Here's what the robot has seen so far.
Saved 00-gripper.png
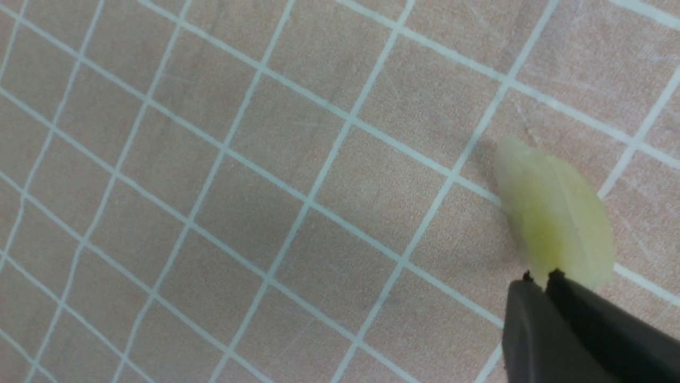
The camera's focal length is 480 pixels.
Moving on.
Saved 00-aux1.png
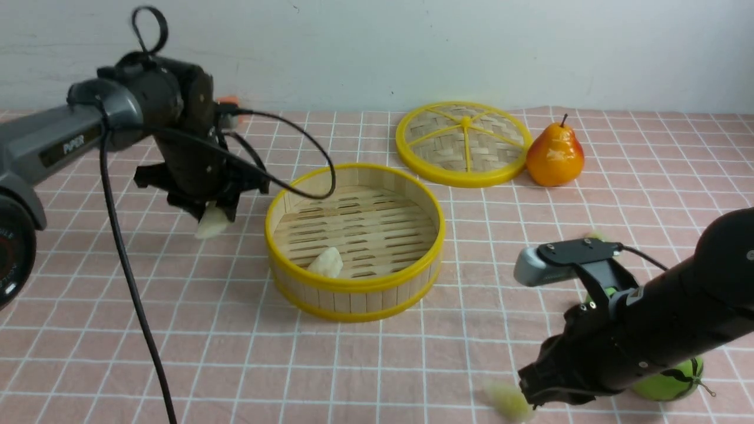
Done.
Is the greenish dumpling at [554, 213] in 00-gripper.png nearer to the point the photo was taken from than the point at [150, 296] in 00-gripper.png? Yes
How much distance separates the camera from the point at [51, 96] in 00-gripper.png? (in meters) Roughly 0.263m
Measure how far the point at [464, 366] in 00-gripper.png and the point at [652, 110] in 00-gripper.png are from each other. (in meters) Roughly 0.117m
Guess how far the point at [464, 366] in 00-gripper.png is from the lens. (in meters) Roughly 0.193m
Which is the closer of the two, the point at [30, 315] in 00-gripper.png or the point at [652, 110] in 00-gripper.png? The point at [652, 110] in 00-gripper.png
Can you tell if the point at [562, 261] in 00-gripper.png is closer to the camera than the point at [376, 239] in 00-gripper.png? Yes
